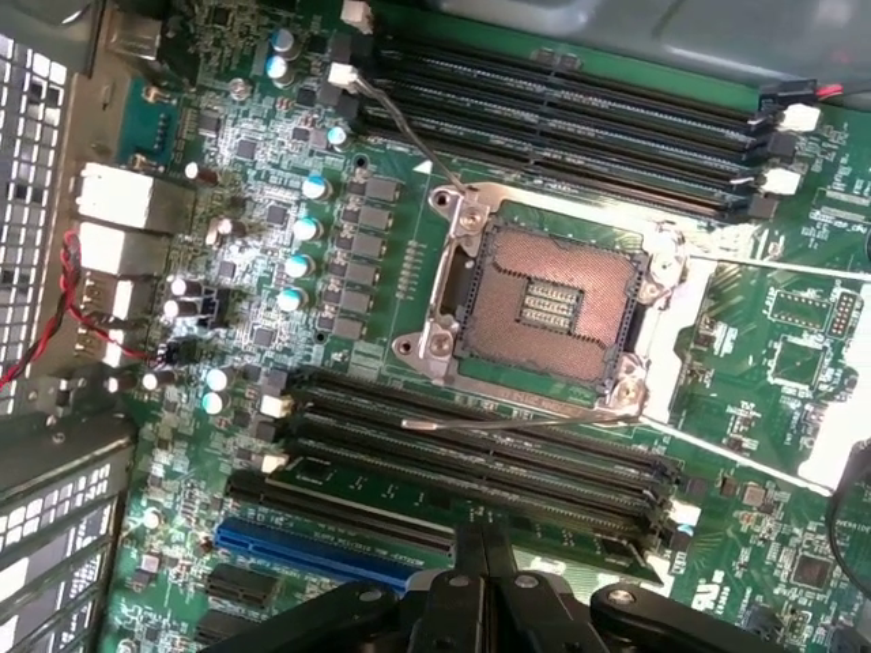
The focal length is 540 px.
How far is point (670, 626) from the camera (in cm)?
8.9
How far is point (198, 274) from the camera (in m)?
0.205
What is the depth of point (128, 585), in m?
0.219
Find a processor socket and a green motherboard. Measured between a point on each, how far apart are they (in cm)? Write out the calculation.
Processor socket: at (549, 306), depth ≈ 19.7 cm
Green motherboard: at (776, 354), depth ≈ 19.3 cm
Gap across the image ≈ 8.4 cm
Depth gap = 19.7 - 19.3 = 0.4 cm
Straight-line distance = √(gap across the image² + depth gap²) = √(8.4² + 0.4²) = 8.4 cm
